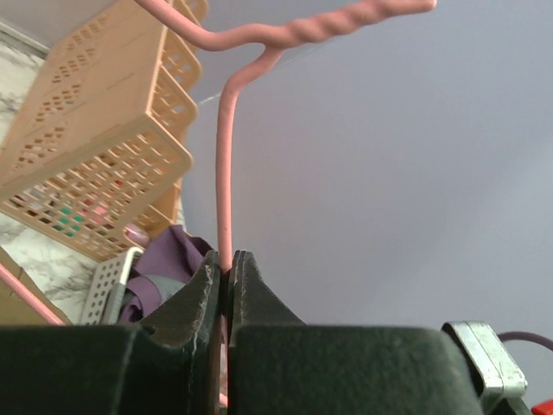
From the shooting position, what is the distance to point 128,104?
36.6 centimetres

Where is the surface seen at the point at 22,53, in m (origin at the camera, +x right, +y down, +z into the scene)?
(-0.401, -0.244, 0.560)

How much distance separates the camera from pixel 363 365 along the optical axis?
32 millimetres

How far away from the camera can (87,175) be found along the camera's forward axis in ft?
1.36

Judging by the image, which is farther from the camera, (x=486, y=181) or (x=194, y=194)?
(x=194, y=194)

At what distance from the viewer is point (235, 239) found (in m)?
0.83

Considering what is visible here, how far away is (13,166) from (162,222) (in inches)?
9.84

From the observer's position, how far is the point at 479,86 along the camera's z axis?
2.224 feet

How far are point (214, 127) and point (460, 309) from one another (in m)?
0.64

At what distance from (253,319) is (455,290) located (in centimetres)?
65.6

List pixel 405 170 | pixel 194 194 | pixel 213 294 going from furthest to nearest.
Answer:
pixel 194 194, pixel 405 170, pixel 213 294

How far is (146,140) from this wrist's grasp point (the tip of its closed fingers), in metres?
0.27

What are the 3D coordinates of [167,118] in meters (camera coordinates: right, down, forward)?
(-0.135, -0.109, 0.452)

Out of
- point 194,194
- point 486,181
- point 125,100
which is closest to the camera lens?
point 125,100

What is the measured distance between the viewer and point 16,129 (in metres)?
0.49

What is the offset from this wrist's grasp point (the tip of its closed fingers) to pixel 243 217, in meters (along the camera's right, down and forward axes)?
(-0.058, 0.002, 0.685)

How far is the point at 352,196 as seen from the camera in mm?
746

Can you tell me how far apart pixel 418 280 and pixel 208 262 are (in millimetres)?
627

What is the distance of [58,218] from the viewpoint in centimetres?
47.8

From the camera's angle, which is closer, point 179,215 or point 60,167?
point 60,167

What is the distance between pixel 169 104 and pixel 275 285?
1.533ft

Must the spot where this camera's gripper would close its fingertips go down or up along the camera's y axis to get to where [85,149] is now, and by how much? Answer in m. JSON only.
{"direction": "up", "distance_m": 0.081}

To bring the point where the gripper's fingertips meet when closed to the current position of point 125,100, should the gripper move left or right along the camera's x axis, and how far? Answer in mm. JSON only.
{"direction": "left", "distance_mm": 137}

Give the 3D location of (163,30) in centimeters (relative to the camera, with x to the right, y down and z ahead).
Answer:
(-12.9, -20.2, 42.0)

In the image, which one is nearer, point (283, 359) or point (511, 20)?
point (283, 359)

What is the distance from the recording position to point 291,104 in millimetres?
820

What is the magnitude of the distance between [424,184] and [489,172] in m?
0.10
